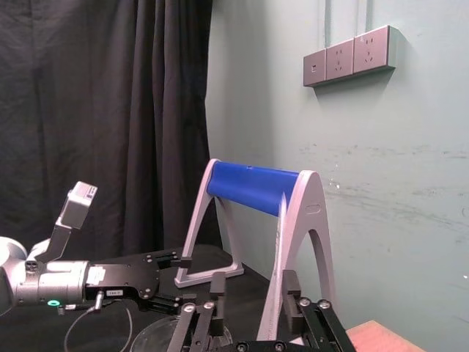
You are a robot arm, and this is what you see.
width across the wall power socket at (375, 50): 3.6 inches
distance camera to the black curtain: 44.8 inches
